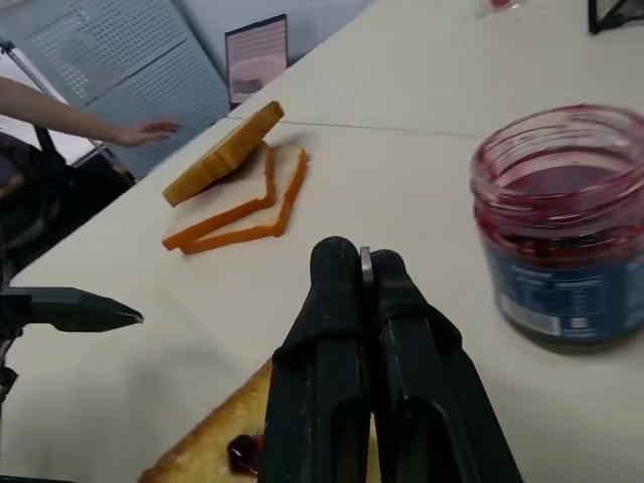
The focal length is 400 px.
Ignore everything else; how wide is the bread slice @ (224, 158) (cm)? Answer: 2.5 centimeters
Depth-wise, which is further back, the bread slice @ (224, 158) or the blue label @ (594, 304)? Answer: the bread slice
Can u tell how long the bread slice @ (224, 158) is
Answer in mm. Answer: 148 millimeters
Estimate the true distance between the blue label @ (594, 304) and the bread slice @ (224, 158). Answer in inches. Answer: 11.2 inches
